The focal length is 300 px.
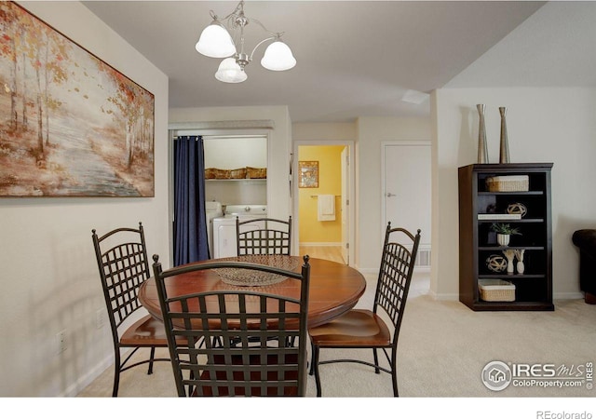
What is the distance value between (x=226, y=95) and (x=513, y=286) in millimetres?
3604

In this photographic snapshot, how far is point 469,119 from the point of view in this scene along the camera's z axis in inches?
127

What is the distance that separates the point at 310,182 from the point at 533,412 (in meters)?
5.98

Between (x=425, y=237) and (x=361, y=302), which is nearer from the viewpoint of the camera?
(x=361, y=302)

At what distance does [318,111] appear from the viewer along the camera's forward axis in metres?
3.97

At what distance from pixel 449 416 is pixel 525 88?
3.53 metres

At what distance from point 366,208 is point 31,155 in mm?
3835

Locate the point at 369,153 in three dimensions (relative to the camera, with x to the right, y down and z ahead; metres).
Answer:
(1.07, -0.84, 4.44)

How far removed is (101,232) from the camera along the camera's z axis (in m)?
1.94

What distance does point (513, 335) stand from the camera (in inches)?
94.8

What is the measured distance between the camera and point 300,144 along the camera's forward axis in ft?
15.7

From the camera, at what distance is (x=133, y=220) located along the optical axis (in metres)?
2.27

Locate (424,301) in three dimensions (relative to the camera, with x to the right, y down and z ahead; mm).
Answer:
(1378, 1002, 3236)

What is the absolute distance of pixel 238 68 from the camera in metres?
1.65

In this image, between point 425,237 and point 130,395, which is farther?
point 425,237

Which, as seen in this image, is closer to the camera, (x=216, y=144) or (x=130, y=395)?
(x=130, y=395)

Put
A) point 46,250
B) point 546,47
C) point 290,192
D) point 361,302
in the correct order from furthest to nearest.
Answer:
1. point 290,192
2. point 361,302
3. point 546,47
4. point 46,250

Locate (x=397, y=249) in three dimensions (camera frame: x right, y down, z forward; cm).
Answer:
(57, 23, 170)

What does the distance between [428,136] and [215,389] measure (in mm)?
4485

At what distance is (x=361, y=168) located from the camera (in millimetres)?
4461

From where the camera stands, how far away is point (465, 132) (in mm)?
3221

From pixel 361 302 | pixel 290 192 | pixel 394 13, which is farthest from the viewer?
pixel 290 192

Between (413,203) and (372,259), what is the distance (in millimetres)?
1035
